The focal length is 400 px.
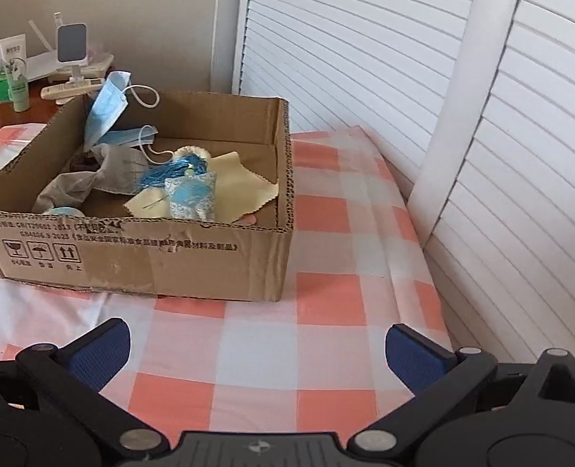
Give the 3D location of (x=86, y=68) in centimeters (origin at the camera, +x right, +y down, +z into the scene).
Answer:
(-42.7, -35.6, 72.7)

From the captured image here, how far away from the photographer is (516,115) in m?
0.299

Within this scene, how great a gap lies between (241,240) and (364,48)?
0.409 metres

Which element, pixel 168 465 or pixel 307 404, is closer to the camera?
pixel 168 465

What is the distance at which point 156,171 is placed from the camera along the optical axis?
0.370 metres

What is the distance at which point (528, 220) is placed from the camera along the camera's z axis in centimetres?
30.8

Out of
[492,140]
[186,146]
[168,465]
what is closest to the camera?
[168,465]

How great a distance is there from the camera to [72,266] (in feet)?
0.879

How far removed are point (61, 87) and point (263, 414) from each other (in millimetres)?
713

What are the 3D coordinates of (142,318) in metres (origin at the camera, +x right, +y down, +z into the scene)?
(-0.108, 0.064, 0.281)

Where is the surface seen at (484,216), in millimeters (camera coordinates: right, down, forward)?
(193, -17, 356)

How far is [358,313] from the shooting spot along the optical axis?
310 millimetres

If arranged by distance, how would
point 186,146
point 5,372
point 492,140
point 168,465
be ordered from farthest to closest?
point 186,146 → point 492,140 → point 5,372 → point 168,465

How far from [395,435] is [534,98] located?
0.323 metres

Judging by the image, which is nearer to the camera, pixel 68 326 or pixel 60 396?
pixel 60 396

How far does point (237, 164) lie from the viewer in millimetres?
413

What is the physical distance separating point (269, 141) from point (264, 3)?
515mm

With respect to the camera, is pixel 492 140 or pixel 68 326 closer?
pixel 68 326

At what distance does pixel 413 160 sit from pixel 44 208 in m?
0.419

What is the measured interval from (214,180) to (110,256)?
0.397 feet

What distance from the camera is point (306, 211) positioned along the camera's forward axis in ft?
1.313

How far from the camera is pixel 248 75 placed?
37.42 inches

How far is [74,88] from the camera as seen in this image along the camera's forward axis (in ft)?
2.145
